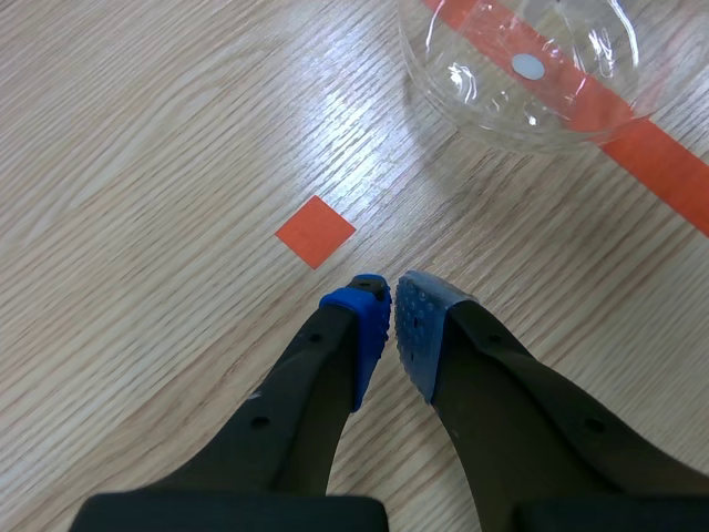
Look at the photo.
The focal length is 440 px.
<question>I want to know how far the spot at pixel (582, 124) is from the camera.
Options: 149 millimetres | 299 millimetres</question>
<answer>149 millimetres</answer>
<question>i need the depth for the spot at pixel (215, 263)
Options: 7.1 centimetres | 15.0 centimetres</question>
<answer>15.0 centimetres</answer>
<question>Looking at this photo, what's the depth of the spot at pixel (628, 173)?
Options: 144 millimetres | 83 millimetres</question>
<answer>144 millimetres</answer>
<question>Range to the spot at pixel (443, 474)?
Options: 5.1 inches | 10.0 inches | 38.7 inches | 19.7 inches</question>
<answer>5.1 inches</answer>
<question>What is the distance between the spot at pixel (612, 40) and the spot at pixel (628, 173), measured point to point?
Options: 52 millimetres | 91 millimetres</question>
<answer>52 millimetres</answer>
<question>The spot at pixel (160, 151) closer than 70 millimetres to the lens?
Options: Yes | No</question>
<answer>No</answer>
